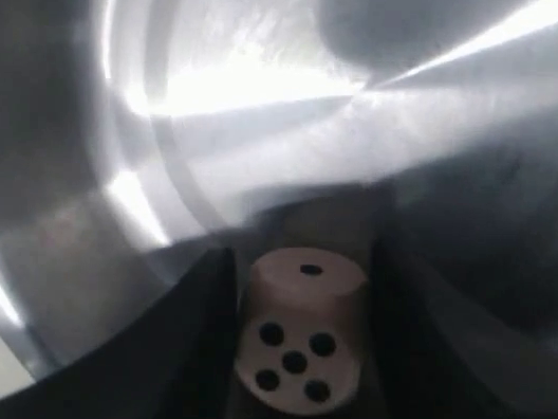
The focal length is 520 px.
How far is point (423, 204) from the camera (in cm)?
13.3
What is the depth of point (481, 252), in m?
0.131
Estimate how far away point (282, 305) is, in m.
0.114
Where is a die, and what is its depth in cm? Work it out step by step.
Pixel: (300, 354)
Edge pixels: (241, 324), (365, 338)
Size in pixels = sqrt((365 - 241)**2 + (338 - 324)**2) = 125 px
Real size ~ 2.7 cm
Distance = focal length * real size / size in pixels = 520 * 2.7 / 125 = 11.2 cm
